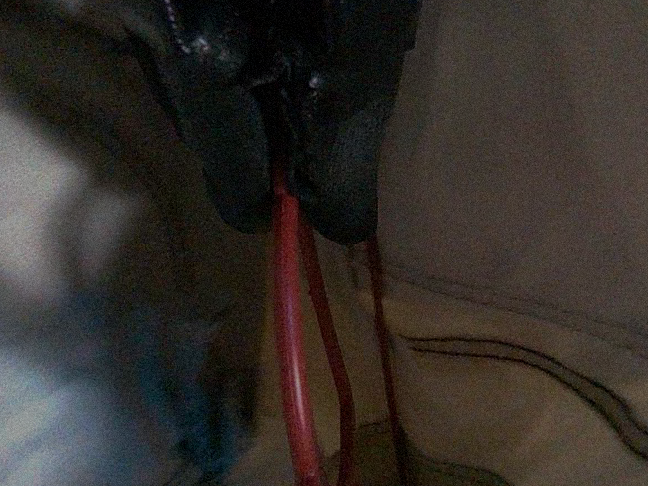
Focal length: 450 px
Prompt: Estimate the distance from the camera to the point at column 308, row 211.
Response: 77 mm.

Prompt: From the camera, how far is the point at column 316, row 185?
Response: 70 mm.

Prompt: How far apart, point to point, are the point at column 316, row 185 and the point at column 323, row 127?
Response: 11 mm.

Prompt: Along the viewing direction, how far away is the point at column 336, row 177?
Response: 69 mm.

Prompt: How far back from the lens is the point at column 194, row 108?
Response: 62 mm.

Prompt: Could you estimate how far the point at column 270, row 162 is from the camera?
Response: 70 mm.

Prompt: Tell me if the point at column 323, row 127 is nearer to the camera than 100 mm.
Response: Yes.

